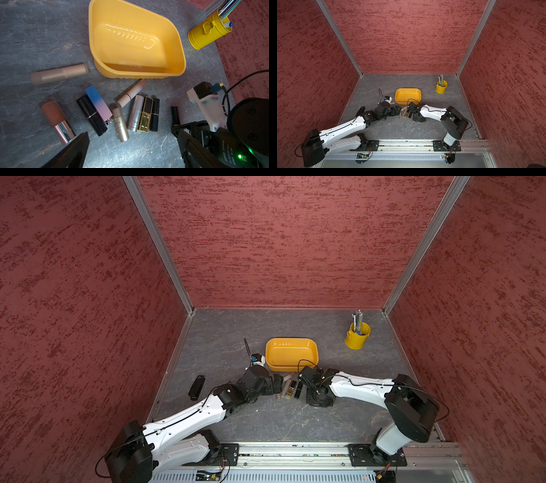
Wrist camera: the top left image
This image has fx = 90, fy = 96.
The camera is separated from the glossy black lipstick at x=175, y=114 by 27.5 centimetres.
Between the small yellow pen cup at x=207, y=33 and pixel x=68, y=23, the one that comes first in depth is pixel x=68, y=23.
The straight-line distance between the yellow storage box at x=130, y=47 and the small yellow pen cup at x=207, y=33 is 31.6 centimetres.
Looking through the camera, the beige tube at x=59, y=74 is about 17.0 centimetres away.
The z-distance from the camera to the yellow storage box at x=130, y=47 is 26.9 centimetres.
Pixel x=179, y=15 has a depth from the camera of 44.4 centimetres.
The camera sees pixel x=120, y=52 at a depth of 25.0 centimetres.
